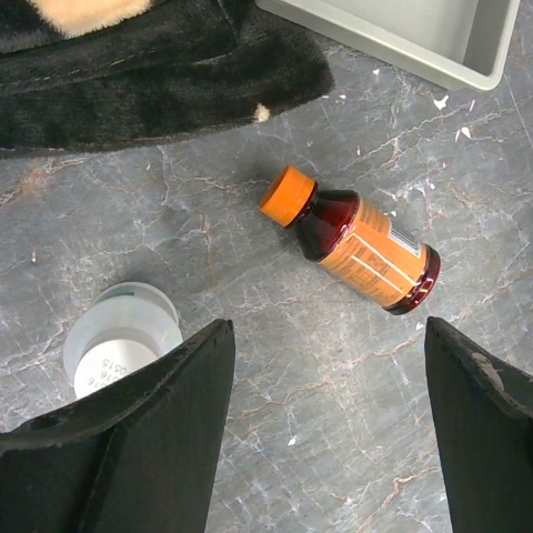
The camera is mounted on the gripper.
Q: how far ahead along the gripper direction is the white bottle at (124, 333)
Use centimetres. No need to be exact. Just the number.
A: 1
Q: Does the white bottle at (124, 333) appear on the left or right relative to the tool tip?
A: left
